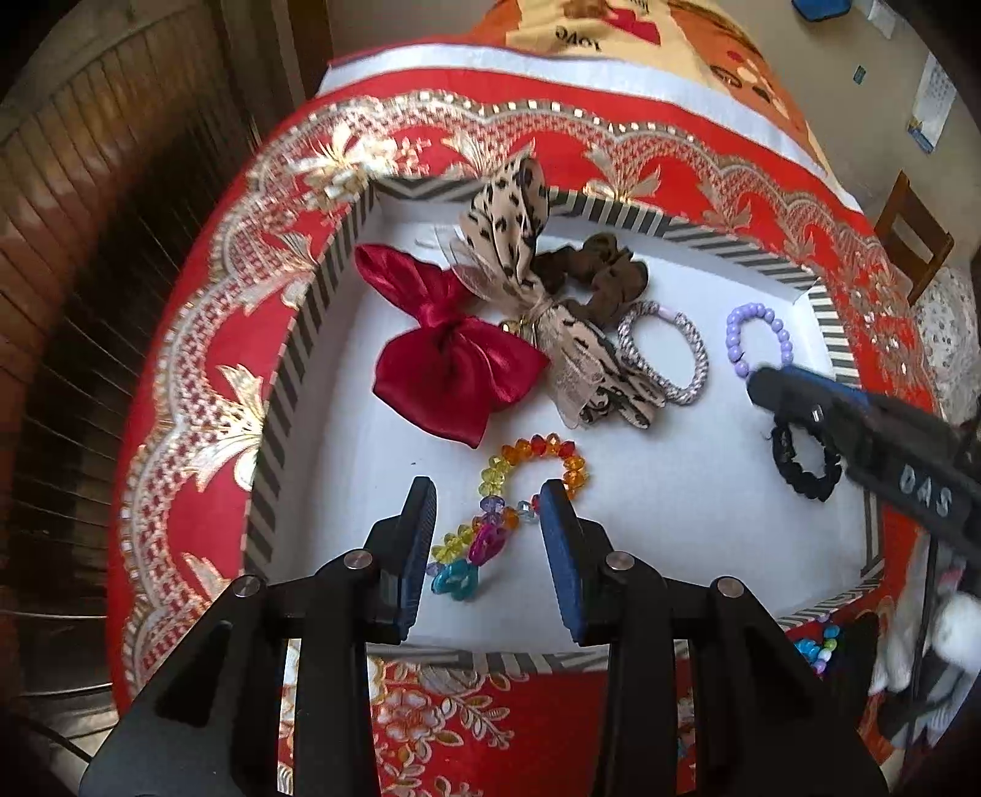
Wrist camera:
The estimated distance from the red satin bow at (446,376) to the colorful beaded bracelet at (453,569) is 7.3 cm.
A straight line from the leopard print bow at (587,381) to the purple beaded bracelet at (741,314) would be 14.0 cm long.
